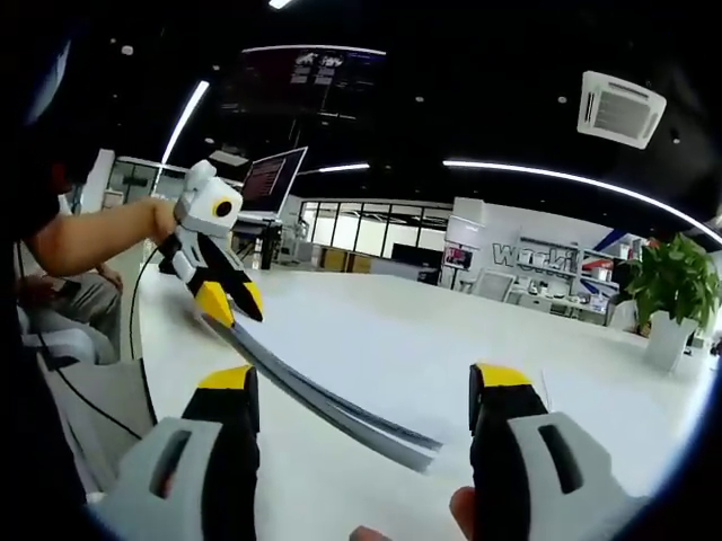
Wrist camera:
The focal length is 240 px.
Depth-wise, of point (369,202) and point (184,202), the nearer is point (184,202).
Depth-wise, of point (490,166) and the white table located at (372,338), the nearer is the white table located at (372,338).
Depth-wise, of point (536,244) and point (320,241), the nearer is point (536,244).
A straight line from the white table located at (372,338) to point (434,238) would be 18.4 feet long.
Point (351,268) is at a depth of 19.0 feet.
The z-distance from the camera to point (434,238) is 18.2 feet.
